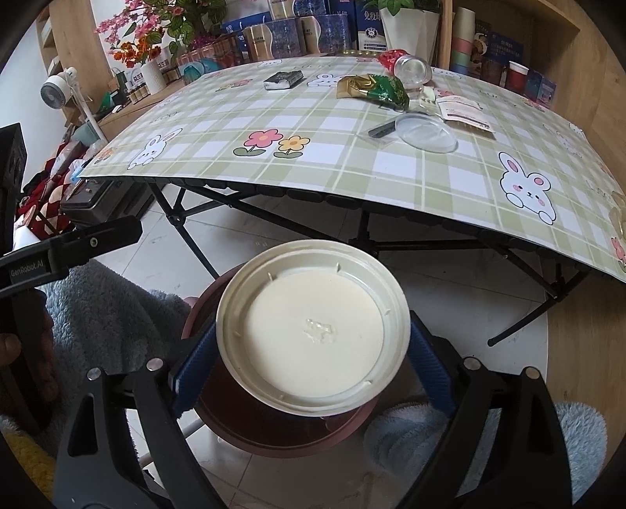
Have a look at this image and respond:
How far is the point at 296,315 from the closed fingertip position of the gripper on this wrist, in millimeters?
15

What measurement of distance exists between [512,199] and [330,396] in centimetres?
20.6

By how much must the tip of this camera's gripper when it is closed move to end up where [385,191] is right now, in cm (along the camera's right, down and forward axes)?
(5.1, -8.0, 3.7)

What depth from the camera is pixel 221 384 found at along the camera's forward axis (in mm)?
300

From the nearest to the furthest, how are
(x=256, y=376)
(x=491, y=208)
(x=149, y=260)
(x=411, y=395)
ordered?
(x=256, y=376) → (x=491, y=208) → (x=411, y=395) → (x=149, y=260)

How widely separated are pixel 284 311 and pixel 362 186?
10.7cm

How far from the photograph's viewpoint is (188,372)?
6.8 cm

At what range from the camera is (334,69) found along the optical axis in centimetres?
38.8

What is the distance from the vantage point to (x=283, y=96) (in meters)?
0.305

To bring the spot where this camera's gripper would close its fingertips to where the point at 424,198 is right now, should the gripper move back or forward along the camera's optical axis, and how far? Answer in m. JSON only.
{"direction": "forward", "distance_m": 0.030}

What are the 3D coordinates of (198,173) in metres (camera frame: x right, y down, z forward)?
(-0.113, -0.076, 0.210)

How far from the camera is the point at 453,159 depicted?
0.184 meters

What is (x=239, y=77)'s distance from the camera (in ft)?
1.465

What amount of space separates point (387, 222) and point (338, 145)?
579 millimetres

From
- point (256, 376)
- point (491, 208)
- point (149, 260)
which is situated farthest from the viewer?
point (149, 260)

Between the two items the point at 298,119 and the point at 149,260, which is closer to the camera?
the point at 298,119

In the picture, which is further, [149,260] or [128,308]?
[149,260]

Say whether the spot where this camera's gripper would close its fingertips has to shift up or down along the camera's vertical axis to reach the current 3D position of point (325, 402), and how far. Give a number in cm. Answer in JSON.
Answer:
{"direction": "down", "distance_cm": 2.9}

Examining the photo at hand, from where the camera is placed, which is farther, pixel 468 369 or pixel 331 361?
pixel 331 361

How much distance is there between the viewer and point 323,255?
5.14 inches

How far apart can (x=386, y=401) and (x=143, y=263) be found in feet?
3.176

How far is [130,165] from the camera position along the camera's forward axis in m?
0.265

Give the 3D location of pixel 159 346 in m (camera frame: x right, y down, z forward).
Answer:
(-0.249, 0.154, 0.310)

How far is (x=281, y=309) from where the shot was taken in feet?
0.396

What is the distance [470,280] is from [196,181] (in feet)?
2.410

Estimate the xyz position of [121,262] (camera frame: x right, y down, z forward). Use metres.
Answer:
(-0.850, 0.049, 0.816)
